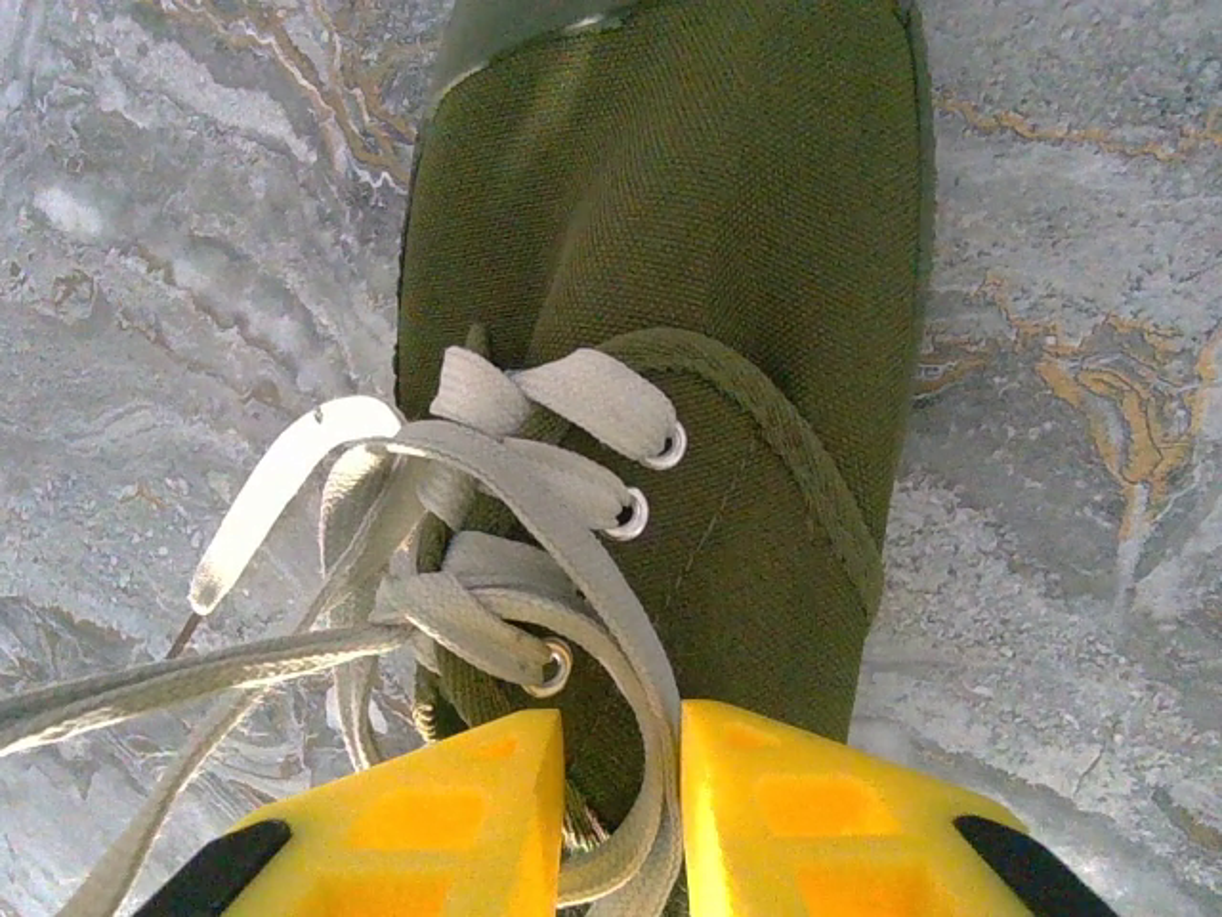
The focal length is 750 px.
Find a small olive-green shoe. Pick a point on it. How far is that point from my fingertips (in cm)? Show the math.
Where the fingertips would meet: pixel (622, 741), depth ≈ 9.3 cm
Small olive-green shoe: pixel (684, 190), depth ≈ 11.2 cm
Ahead = object depth - fingertip depth = 11.2 - 9.3 = 1.9 cm
Right of the fingertips ≈ 1.0 cm
Down from the fingertips ≈ -7.6 cm
Total distance = √(ahead² + right² + down²) = √(1.9² + 1.0² + (-7.6)²) = 7.9 cm
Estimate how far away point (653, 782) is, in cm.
9.5
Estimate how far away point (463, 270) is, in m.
0.139
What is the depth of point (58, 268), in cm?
23.9
